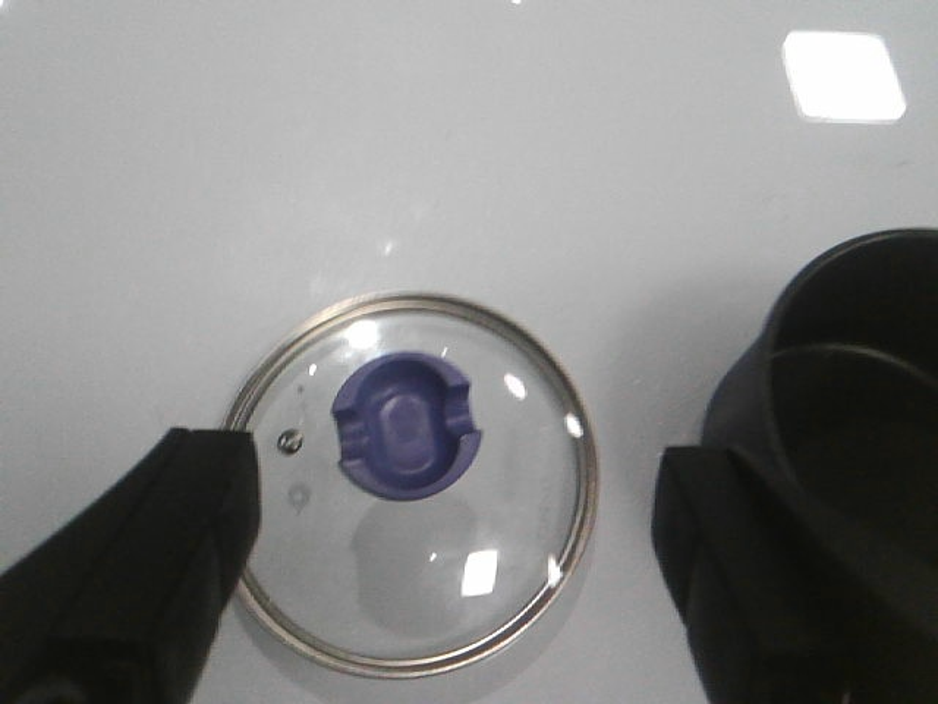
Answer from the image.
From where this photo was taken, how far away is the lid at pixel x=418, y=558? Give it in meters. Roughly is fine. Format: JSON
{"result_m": 0.31}

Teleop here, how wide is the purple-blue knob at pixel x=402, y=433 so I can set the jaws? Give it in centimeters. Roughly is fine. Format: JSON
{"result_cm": 5}

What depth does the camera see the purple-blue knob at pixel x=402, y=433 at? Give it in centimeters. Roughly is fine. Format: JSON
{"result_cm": 28}

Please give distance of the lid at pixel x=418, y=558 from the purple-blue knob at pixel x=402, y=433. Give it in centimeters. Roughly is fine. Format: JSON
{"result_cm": 7}

